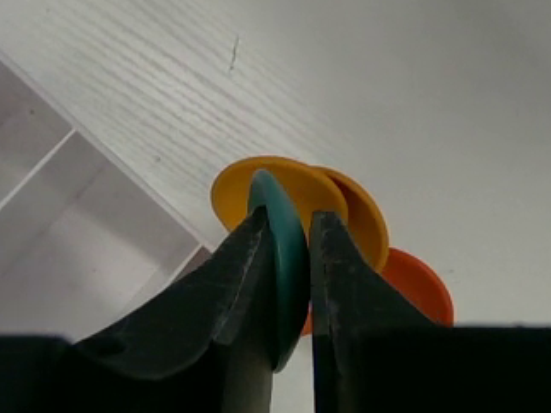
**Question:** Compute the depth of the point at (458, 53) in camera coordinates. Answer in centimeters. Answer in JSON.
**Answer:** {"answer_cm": 33.4}

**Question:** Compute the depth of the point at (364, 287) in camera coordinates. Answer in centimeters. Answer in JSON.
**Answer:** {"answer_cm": 9.7}

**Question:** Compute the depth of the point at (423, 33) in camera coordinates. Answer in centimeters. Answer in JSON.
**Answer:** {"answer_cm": 33.1}

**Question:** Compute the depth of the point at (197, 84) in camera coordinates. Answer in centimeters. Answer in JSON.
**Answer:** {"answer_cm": 31.1}

